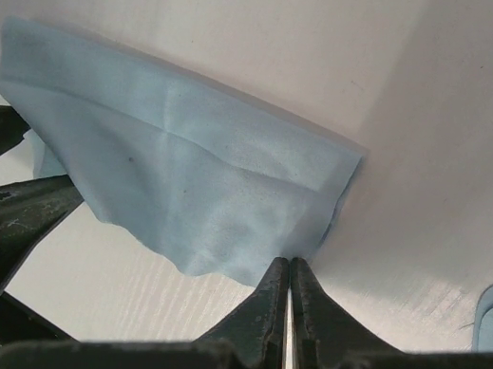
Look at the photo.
- Sanity check: how long is the light blue cloth at (x=218, y=180) really, in cm? Use a full sentence.
- At its longest, the light blue cloth at (x=218, y=180) measures roughly 13.1cm.
- Depth reading at the light blue cloth at (x=218, y=180), in cm? Use a full sentence.
- In camera coordinates, the light blue cloth at (x=218, y=180) has a depth of 14.2cm.
